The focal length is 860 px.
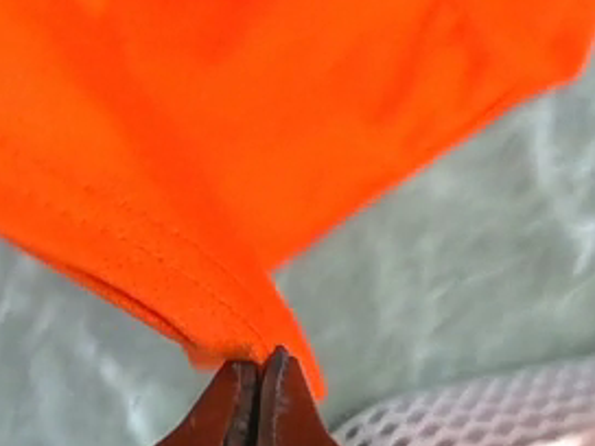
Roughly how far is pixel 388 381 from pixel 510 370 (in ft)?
0.189

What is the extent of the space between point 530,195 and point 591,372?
7.6cm

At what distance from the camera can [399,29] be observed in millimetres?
285

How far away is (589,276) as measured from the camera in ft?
1.166

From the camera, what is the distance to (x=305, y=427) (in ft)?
0.349

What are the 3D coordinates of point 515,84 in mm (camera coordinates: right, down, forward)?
(77, -49, 306)

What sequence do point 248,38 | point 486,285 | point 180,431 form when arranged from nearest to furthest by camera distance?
point 180,431 < point 248,38 < point 486,285

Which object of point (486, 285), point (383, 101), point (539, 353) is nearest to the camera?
point (383, 101)

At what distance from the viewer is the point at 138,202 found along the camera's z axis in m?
0.247

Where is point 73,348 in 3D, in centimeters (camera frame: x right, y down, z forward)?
(-7.4, 4.1, 28.0)

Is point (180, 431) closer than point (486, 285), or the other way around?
point (180, 431)

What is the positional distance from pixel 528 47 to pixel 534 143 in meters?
0.039

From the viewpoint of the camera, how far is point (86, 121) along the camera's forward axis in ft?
0.797

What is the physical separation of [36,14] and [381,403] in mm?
185

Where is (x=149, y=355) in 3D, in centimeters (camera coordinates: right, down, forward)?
(-5.0, 4.5, 29.2)

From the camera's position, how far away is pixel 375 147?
297 millimetres

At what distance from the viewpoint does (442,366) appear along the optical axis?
342mm

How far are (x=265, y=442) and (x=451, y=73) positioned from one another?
21.6cm

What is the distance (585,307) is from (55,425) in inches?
8.59

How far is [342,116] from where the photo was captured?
28.9cm

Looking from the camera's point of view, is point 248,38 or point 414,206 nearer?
point 248,38

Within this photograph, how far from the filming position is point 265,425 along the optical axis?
108mm
